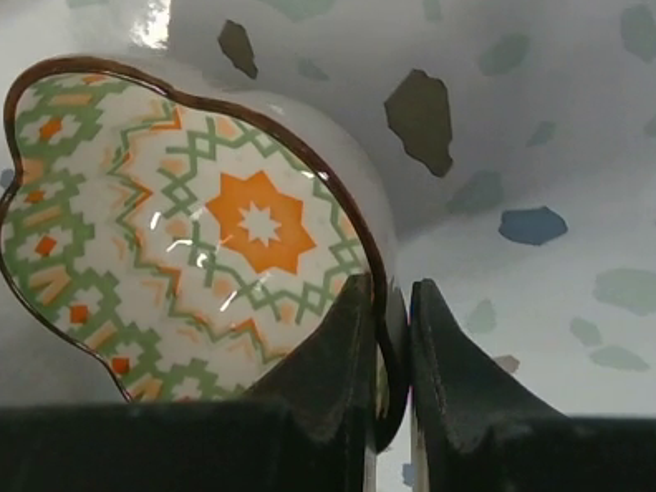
Input: i need the depth for the spot at pixel (655, 221)
(in mm)
Output: 140 mm
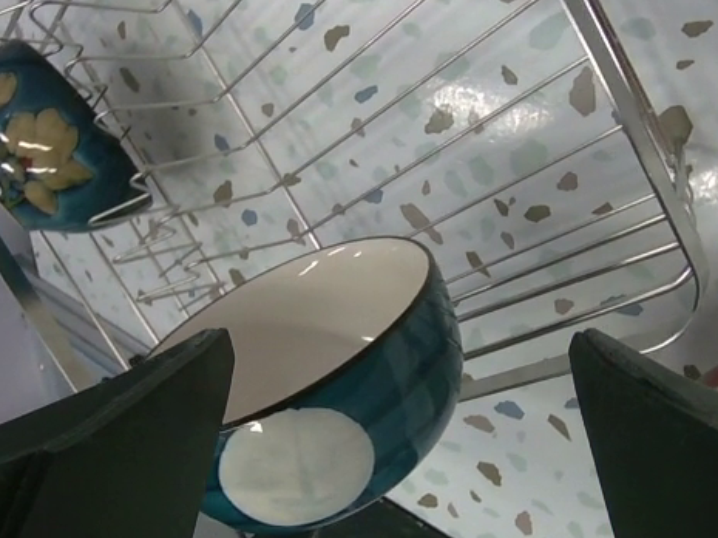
Input: i need the depth for the spot at pixel (616, 348)
(in mm)
Output: 119 mm
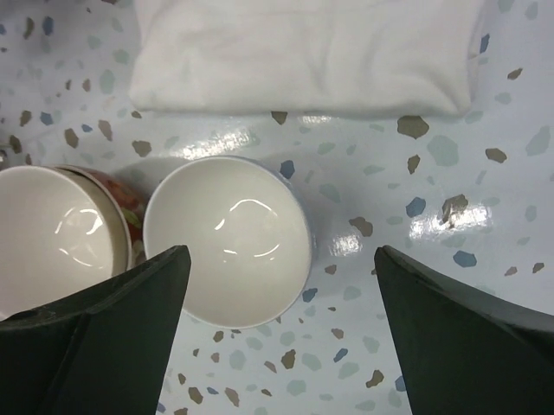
Input: i need the depth for the spot at pixel (79, 247)
(in mm)
Output: 298 mm
